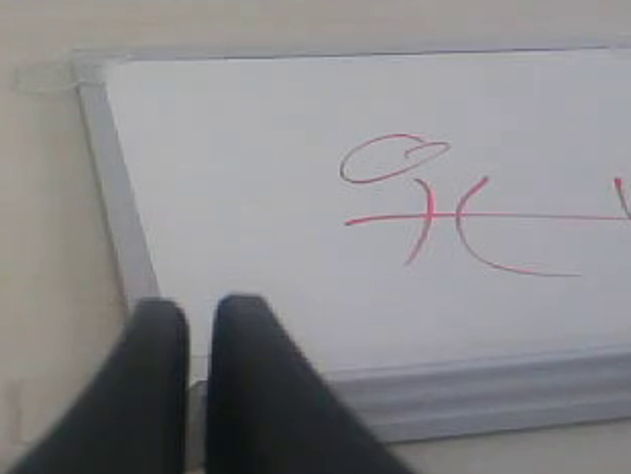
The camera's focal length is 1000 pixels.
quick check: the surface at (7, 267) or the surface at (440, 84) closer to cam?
the surface at (7, 267)

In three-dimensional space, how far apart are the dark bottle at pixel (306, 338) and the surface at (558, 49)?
I can't answer that: there isn't a dark bottle in the photo.

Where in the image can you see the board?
(249, 216)

